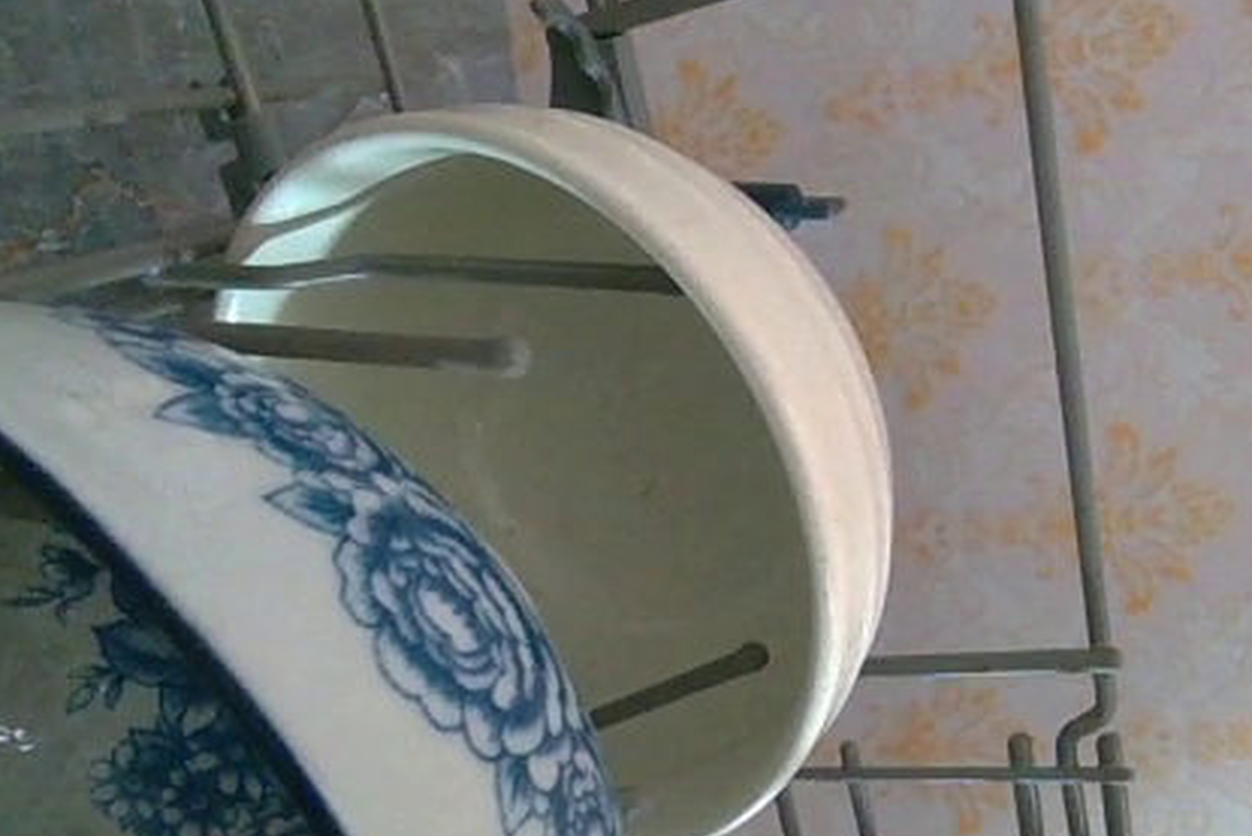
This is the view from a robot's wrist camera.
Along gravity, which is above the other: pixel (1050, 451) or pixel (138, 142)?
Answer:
Pixel (1050, 451) is higher.
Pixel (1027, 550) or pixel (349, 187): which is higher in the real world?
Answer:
It's pixel (1027, 550).
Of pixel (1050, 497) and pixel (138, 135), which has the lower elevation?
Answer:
Pixel (138, 135) is lower.
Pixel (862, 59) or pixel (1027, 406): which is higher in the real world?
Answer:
It's pixel (1027, 406).
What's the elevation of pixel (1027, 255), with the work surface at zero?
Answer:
It's 13.4 cm up.
